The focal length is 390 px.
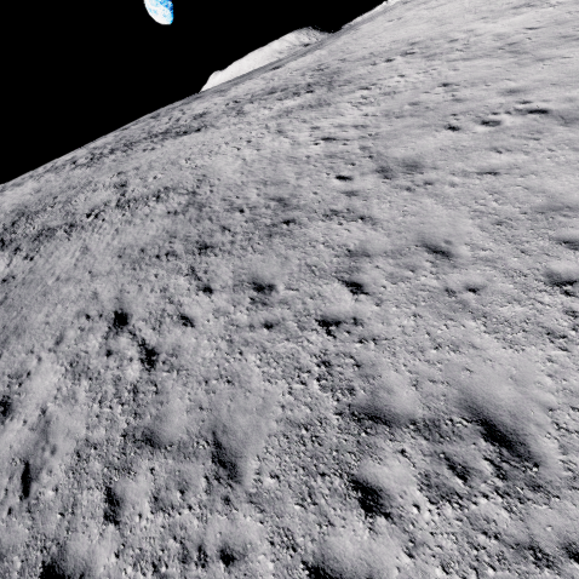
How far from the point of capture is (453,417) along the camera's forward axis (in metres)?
5.54

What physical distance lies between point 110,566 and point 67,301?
903 cm

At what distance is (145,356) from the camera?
9.01 meters

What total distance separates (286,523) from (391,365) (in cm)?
287

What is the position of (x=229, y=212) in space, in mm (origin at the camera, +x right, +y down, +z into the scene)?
(-2049, -2681, 13494)

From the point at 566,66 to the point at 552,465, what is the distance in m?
13.0

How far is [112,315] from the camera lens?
11.0 meters

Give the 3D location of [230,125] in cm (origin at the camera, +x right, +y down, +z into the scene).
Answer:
(-359, -1018, 2402)

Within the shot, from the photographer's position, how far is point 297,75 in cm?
2866

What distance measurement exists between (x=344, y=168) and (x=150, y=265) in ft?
23.0

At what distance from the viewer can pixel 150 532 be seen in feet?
19.2

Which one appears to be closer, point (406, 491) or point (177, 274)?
point (406, 491)

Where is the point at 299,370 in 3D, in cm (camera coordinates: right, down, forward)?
(20, 147, 716)

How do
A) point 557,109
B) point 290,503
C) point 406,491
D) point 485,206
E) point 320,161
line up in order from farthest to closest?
point 320,161, point 557,109, point 485,206, point 290,503, point 406,491

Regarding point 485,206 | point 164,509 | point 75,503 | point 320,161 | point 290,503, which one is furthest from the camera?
point 320,161

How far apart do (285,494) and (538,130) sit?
10.8m

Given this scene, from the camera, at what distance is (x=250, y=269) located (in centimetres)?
1024

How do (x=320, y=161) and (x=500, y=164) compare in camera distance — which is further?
(x=320, y=161)

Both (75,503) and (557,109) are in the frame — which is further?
(557,109)

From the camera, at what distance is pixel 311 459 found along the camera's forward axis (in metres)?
5.84

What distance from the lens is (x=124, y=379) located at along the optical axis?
866cm

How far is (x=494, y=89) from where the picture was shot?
41.5ft

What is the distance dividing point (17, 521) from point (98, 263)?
357 inches
